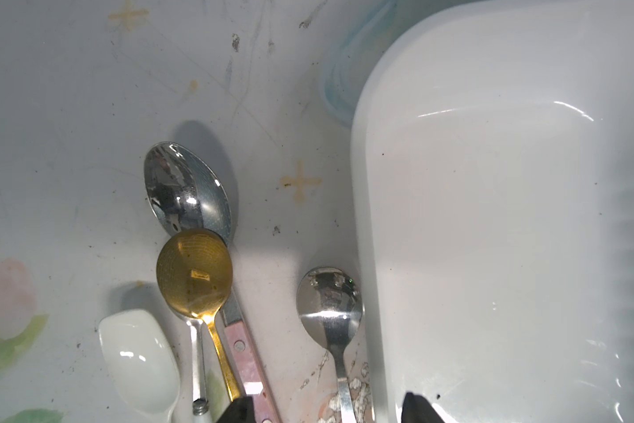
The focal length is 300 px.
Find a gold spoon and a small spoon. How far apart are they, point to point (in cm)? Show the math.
Gold spoon: pixel (194, 260), depth ≈ 16.2 cm
Small spoon: pixel (135, 347), depth ≈ 16.6 cm
Offset across the image ≈ 5.7 cm
Depth offset = 16.6 - 16.2 = 0.4 cm
Distance = √(offset across the image² + depth offset²) = √(5.7² + 0.4²) = 5.7 cm
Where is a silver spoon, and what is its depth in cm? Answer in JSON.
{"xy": [330, 306], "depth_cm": 15.5}
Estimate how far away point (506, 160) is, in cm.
17.0
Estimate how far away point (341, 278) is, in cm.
15.7
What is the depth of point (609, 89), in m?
0.160
